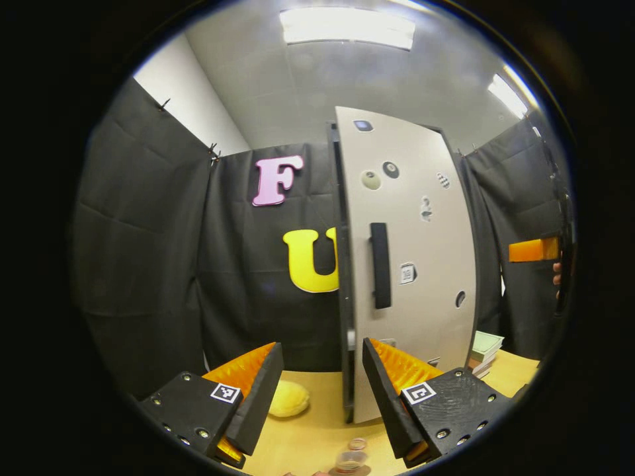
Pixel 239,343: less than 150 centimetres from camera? yes
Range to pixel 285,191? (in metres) The camera is 1.06 metres from pixel 285,191.
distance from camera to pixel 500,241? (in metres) 0.94 metres or so.
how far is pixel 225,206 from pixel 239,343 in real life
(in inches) roughly 32 inches
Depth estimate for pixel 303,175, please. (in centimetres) Depth: 107 centimetres.
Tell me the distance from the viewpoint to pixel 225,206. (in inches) 42 inches from the camera.
